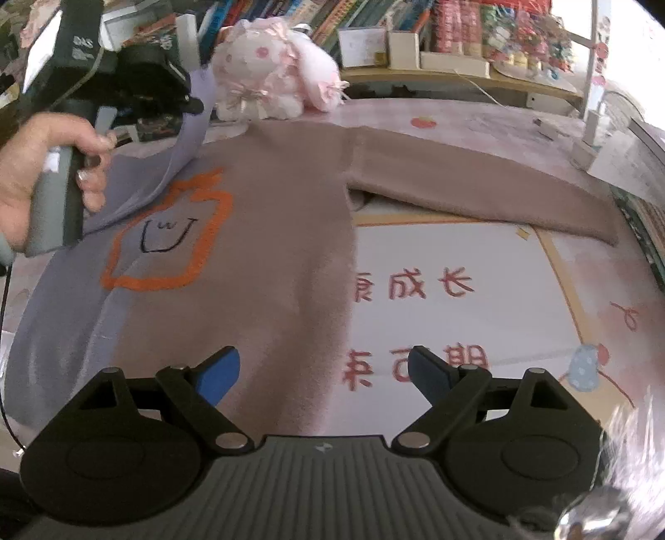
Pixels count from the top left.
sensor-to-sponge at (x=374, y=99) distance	not in view
